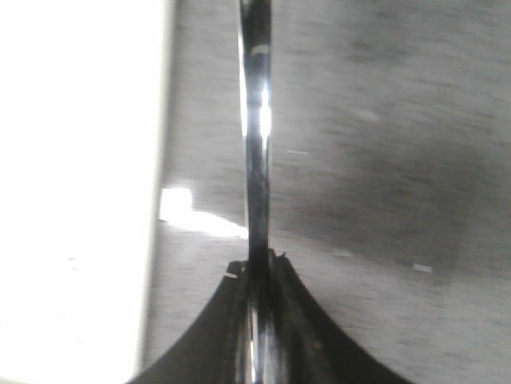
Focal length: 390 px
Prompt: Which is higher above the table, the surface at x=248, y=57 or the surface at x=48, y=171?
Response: surface at x=248, y=57

